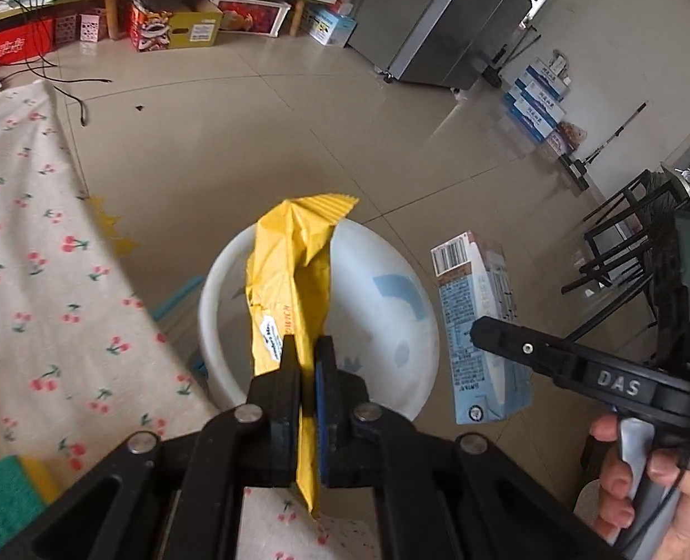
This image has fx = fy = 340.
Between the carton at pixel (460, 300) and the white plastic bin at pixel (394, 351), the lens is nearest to the carton.
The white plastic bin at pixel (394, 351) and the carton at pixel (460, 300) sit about 127 mm from each other.
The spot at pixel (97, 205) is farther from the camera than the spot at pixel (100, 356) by 329 mm.
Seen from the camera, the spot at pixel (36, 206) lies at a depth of 154 mm.
